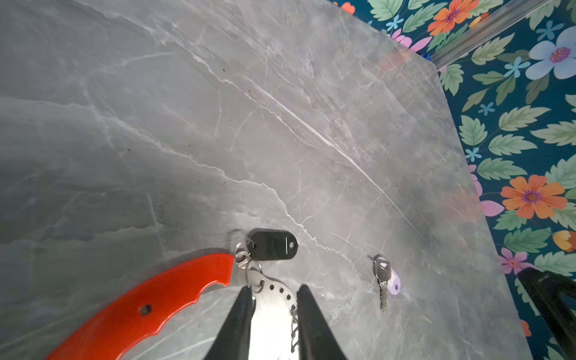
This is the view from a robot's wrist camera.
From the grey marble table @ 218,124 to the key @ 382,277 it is 0.24 m.
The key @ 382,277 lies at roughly 0.23 m from the camera.
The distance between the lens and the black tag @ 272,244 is 0.17 m.
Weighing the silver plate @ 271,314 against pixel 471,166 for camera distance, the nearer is the silver plate @ 271,314.
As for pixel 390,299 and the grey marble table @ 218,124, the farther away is pixel 390,299.
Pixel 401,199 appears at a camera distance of 0.29 m.
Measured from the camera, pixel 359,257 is 0.23 m away.
